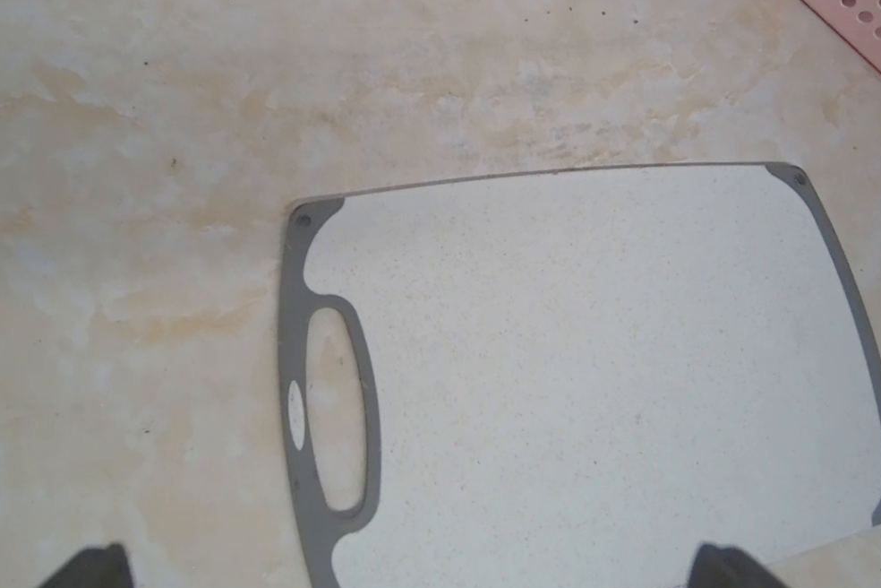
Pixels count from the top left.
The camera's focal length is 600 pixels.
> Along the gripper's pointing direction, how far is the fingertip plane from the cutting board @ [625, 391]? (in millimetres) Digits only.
177
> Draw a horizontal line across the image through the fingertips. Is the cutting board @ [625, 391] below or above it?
above
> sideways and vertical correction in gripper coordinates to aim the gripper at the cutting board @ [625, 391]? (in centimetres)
right 13, down 13
